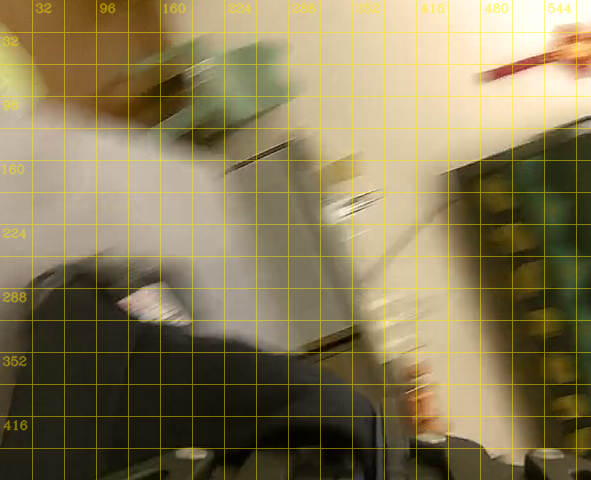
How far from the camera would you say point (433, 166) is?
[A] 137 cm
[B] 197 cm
[B] 197 cm
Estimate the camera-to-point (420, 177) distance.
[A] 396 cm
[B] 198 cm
[B] 198 cm
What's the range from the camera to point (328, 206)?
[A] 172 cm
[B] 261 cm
[A] 172 cm
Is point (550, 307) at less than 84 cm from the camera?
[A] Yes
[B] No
[B] No
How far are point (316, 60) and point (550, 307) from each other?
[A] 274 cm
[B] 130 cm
[B] 130 cm
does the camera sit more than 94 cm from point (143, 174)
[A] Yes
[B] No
[B] No
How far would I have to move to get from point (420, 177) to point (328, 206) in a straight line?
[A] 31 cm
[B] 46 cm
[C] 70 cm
[B] 46 cm
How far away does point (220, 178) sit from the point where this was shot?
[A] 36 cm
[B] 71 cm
[B] 71 cm
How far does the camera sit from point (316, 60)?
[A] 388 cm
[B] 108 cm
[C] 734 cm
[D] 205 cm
[D] 205 cm
